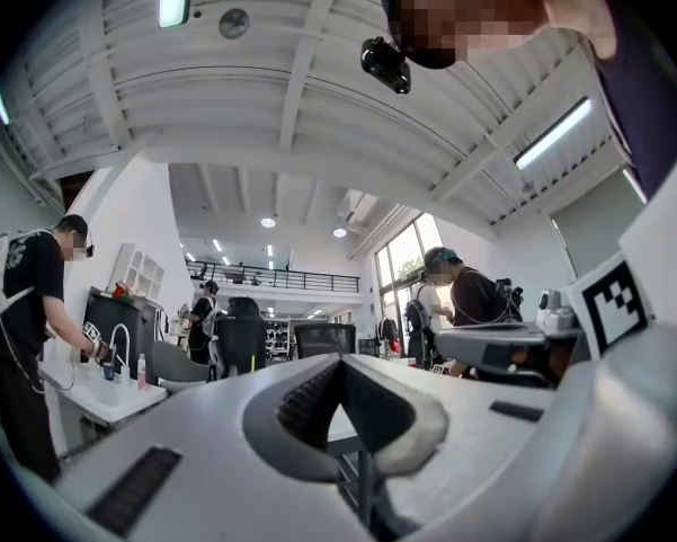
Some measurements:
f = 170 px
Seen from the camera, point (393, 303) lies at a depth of 5.88 m.
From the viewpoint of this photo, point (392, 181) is 1.76 m away.
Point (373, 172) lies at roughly 1.68 m from the camera.
